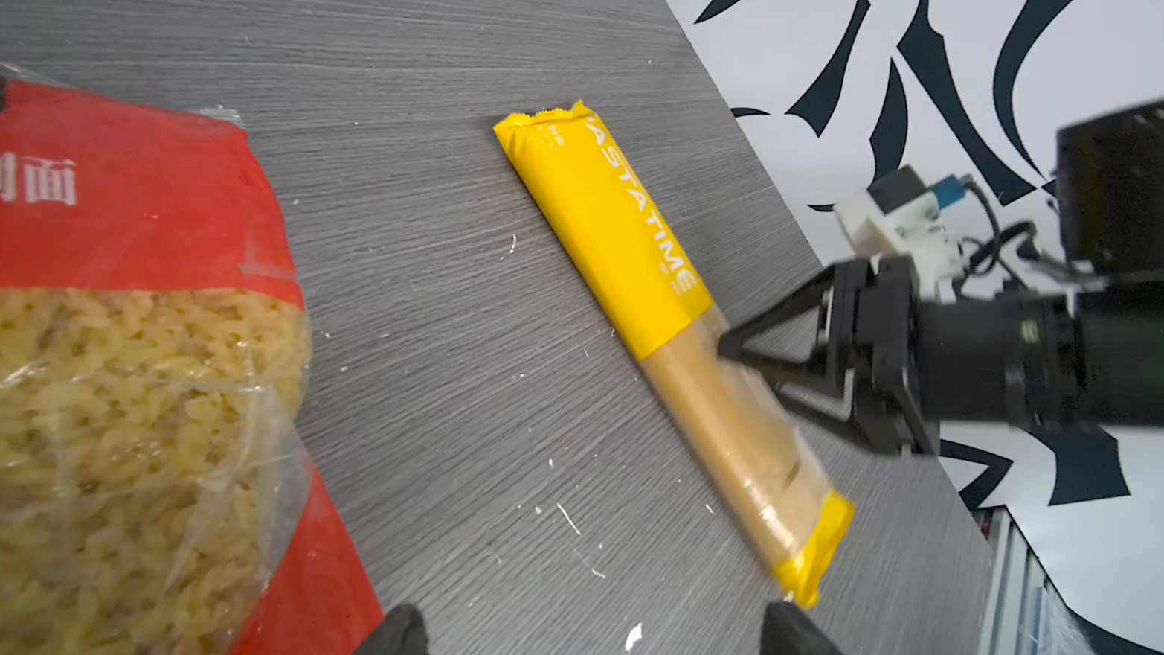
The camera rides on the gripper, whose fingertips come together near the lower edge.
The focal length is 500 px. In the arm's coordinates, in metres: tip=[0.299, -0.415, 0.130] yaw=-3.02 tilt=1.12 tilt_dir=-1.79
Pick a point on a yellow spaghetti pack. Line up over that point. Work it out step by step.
Yellow spaghetti pack: pixel (564, 153)
Spot straight below the gripper: (406, 652)
Error right in the picture ≈ 0.036 m
Error up in the picture ≈ 0.225 m
Picture right, in the arm's axes = (cos(yaw), sin(yaw)) = (cos(-3.02), sin(-3.02)) = (-0.993, -0.121)
Picture up, in the arm's axes = (-sin(yaw), cos(yaw)) = (0.121, -0.993)
Move = error right × picture right + error up × picture up = 0.036 × (-0.993, -0.121) + 0.225 × (0.121, -0.993) = (-0.009, -0.228) m
Goal = tip + move = (0.299, -0.415) + (-0.009, -0.228) = (0.290, -0.643) m
Length of the move = √((-0.009)² + (-0.228)²) = 0.228 m
Lined up before moving (within 0.02 m)? 0.228 ≥ 0.02, so no
